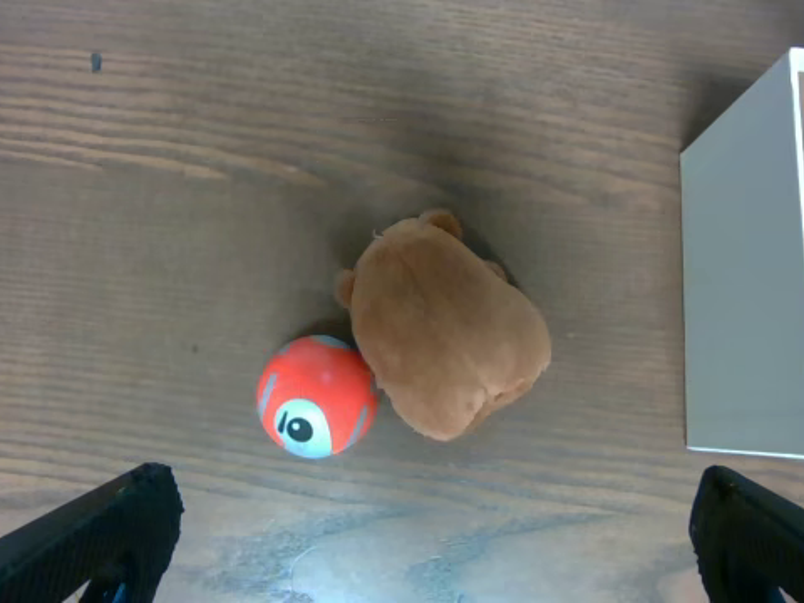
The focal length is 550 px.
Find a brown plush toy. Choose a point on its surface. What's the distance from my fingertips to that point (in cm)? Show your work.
Where the fingertips would meet: pixel (422, 494), depth ≈ 9.5 cm
Brown plush toy: pixel (451, 335), depth ≈ 22.8 cm
Forward = object depth - fingertip depth = 22.8 - 9.5 = 13.3 cm
Right of the fingertips ≈ 1.1 cm
Down from the fingertips ≈ -2.0 cm
Straight-line distance = sqrt(forward^2 + right^2 + down^2) = sqrt(13.3^2 + 1.1^2 + (-2.0)^2) = 13.5 cm
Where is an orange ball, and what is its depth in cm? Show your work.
Pixel: (317, 401)
Edges: (281, 351), (351, 443)
Size in pixels = sqrt((351 - 281)^2 + (443 - 351)^2) = 116 px
Actual size ≈ 5.5 cm
Distance from the camera = focal length * actual size / size in pixels = 550 * 5.5 / 116 = 26.1 cm
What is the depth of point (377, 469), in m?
0.29
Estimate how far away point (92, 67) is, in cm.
33.8
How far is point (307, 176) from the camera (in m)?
0.33
